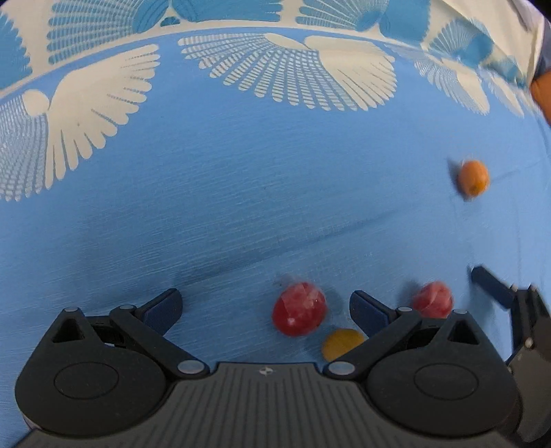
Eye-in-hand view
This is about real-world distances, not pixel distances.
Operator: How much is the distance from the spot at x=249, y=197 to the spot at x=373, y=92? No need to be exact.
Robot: 19 centimetres
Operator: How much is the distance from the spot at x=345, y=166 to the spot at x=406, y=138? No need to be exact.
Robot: 9 centimetres
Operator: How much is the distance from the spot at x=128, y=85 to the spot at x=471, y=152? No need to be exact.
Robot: 40 centimetres
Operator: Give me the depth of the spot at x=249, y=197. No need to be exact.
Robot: 17 centimetres
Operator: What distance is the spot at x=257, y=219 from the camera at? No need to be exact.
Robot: 17 centimetres
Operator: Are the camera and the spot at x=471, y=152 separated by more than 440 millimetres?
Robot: No
